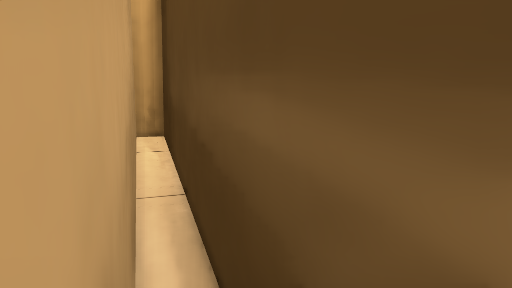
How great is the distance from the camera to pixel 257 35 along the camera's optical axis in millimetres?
360

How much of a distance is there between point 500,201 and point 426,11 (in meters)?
0.092

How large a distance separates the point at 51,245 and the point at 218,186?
20.03 inches

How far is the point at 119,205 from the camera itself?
266mm

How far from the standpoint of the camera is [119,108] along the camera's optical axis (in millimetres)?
318

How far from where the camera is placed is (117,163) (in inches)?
10.31

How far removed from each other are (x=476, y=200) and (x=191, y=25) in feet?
2.526

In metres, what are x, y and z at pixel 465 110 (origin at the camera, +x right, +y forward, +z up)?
(0.090, 0.134, 0.014)

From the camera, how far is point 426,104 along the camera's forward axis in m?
0.152

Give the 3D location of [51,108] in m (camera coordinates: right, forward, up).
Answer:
(-0.046, 0.071, 0.008)

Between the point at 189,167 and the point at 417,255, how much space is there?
2.609 feet

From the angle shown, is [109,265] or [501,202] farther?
[109,265]

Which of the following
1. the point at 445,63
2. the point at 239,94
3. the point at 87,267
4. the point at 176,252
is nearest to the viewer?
the point at 87,267

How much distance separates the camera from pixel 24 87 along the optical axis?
2.14 inches

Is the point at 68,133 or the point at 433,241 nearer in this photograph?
the point at 68,133

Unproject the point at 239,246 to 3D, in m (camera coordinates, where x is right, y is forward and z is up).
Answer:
(-0.024, 0.460, -0.151)

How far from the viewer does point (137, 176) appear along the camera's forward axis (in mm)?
1158

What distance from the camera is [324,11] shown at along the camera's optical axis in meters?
0.231

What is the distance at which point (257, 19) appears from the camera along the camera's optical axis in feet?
1.175

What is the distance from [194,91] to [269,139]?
19.16 inches

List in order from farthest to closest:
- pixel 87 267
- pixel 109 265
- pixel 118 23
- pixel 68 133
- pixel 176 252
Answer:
pixel 176 252, pixel 118 23, pixel 109 265, pixel 87 267, pixel 68 133

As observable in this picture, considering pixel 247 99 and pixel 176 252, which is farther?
pixel 176 252
